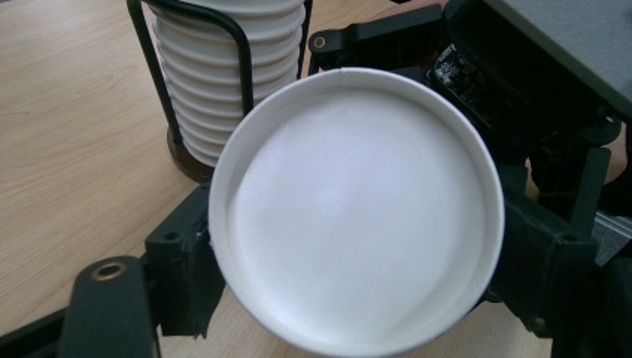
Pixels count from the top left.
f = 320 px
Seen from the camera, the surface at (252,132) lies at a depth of 7.7 cm.
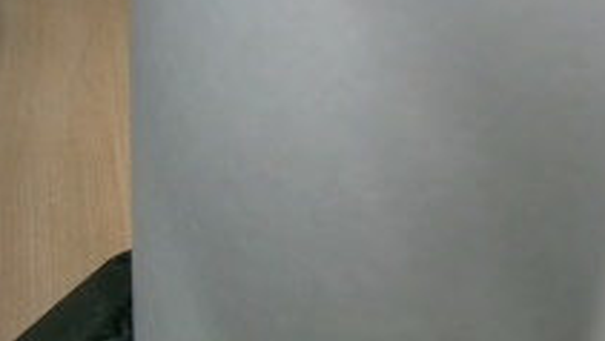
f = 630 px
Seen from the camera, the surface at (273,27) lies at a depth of 5.0 cm.
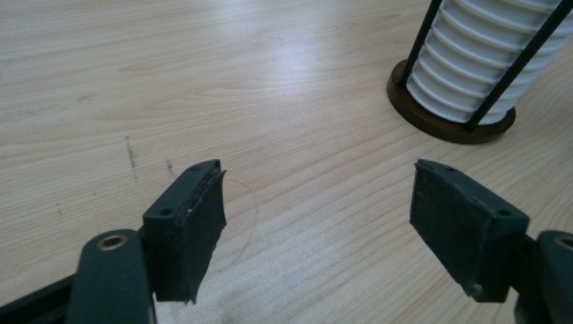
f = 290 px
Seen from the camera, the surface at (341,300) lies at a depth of 15.0 cm.
